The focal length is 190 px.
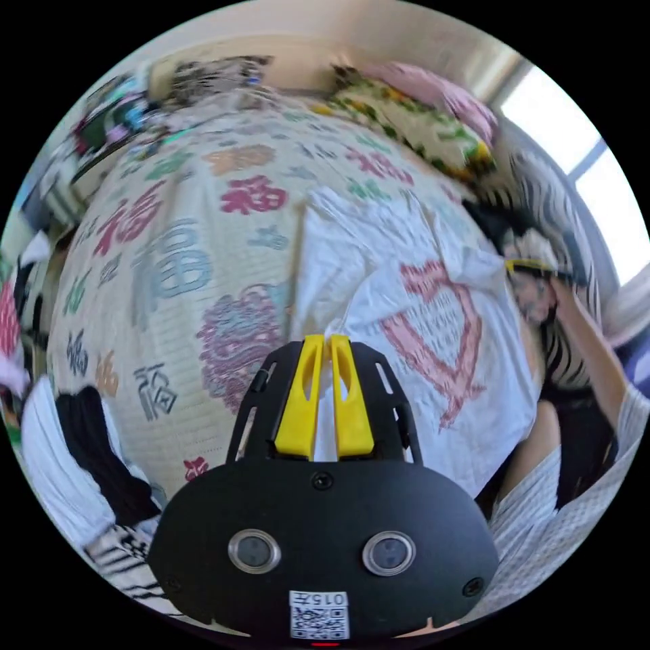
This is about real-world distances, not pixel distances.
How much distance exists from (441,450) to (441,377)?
14.5 cm

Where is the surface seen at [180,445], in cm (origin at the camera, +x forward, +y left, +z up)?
(19.1, 21.0, -16.1)

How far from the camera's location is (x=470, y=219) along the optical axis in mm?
582

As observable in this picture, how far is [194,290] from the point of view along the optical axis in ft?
0.828

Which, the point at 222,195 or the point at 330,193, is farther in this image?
the point at 330,193

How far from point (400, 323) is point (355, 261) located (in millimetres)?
141

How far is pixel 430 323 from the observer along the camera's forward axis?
0.346m

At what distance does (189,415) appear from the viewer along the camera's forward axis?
8.19 inches

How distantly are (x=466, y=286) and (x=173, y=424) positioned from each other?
67.4 centimetres

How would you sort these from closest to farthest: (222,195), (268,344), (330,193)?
1. (268,344)
2. (222,195)
3. (330,193)

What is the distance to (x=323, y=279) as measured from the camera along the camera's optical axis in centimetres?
31.6

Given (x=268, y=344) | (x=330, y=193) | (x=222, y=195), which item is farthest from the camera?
(x=330, y=193)

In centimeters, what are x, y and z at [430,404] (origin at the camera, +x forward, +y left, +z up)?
(30.3, -18.6, -13.3)

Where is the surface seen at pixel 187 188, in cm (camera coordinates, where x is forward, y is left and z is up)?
(28.7, 32.4, 32.9)

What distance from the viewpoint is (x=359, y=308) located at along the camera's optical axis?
0.317 meters

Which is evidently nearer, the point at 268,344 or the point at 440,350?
the point at 268,344

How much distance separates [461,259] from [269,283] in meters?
0.518

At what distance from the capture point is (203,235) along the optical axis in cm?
27.8

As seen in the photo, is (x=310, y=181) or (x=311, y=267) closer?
(x=311, y=267)

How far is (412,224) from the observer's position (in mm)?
419

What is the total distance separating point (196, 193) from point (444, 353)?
63.1 cm

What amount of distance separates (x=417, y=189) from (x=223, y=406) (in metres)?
0.798

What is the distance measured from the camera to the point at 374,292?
0.332 meters
